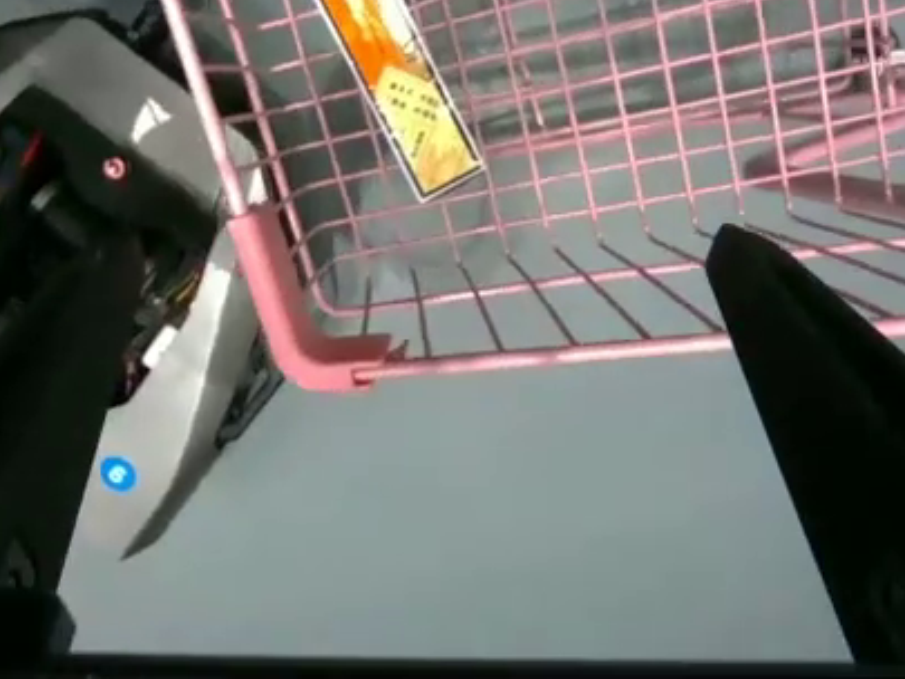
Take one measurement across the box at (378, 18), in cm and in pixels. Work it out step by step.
True size ≈ 3.9 cm
Endpoints: (337, 39), (405, 5)
Size in pixels = sqrt((405 - 337)^2 + (39 - 5)^2) = 76 px
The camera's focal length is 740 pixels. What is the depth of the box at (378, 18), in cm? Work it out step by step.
Distance from the camera = focal length * true size / size in pixels = 740 * 3.9 / 76 = 38.0 cm
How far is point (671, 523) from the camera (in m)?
1.11
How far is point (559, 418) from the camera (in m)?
1.09
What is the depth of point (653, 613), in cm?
118.3
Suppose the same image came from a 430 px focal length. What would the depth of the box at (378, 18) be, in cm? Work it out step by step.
Distance from the camera = focal length * true size / size in pixels = 430 * 3.9 / 76 = 22.1 cm
